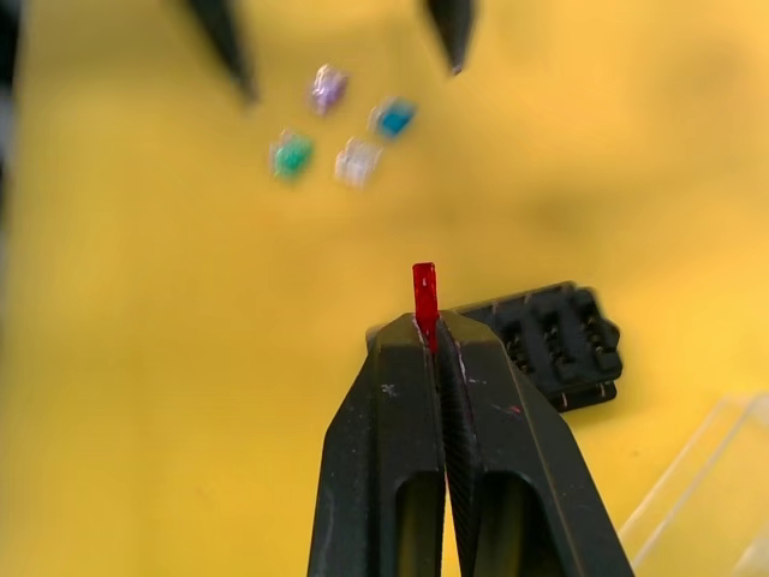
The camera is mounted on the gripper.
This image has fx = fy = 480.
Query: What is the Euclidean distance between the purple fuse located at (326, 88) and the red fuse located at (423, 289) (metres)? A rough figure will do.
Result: About 0.19 metres.
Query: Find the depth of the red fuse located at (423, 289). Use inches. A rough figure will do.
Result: About 4 inches.
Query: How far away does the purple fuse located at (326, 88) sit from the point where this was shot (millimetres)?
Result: About 248 millimetres.
